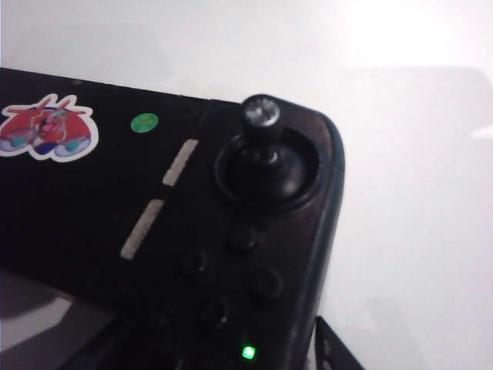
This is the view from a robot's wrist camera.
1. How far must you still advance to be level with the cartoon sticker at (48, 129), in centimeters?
5.4cm
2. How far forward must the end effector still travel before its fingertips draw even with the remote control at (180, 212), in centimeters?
1.7cm
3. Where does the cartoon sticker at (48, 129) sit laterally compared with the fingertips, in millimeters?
Left by 65mm
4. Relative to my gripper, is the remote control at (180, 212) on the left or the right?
Left
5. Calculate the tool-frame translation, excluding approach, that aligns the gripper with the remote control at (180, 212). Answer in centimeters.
Left by 1.1cm, up by 2.4cm
